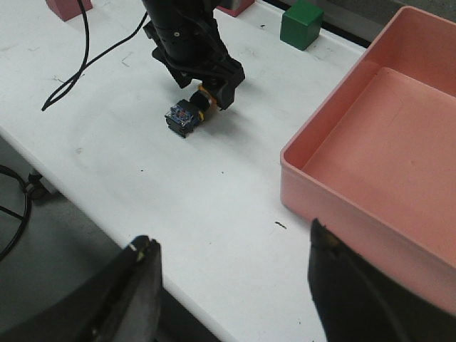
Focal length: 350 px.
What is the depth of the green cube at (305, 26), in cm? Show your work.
Physical span ~ 6.9 cm
Opposite edges: (283, 14), (319, 33)
Span in the image = sqrt((319 - 283)**2 + (33 - 14)**2) = 41 px
Depth = focal length * physical span / span in the image = 350 * 6.9 / 41 = 58.9 cm
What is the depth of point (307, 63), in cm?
56.3
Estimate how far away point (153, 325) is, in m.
0.106
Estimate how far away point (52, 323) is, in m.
0.067
